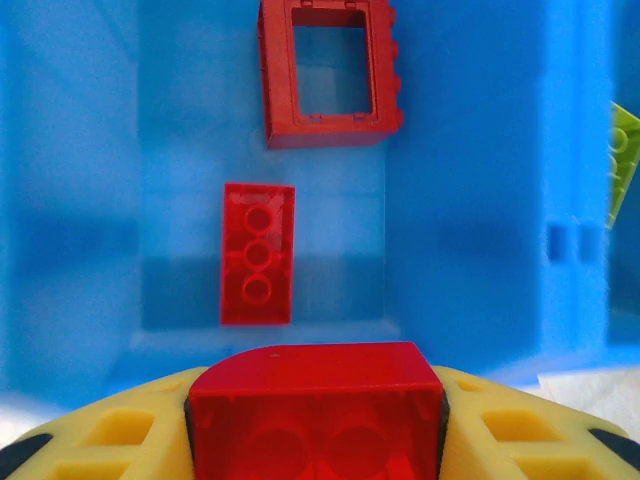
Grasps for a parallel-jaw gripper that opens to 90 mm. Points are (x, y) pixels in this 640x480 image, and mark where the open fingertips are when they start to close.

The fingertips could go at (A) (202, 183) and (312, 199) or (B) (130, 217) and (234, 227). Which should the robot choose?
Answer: A

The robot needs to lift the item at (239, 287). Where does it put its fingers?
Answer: [[199, 251], [310, 254]]

